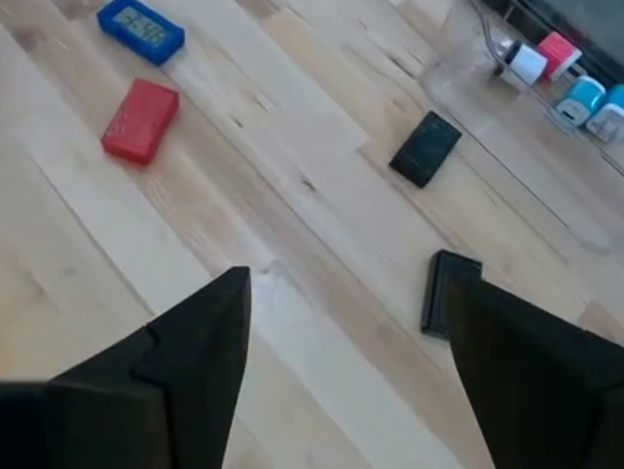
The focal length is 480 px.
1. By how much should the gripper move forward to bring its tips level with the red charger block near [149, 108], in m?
approx. 0.262 metres
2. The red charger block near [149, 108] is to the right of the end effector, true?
no
